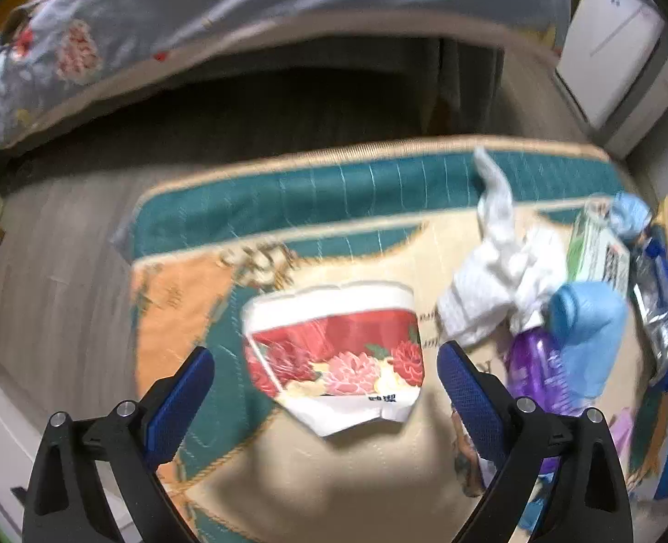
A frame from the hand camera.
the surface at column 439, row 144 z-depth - 197 millimeters
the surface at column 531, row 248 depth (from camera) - 174 millimeters
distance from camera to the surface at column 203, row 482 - 127 millimeters
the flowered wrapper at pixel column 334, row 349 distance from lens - 136 millimeters
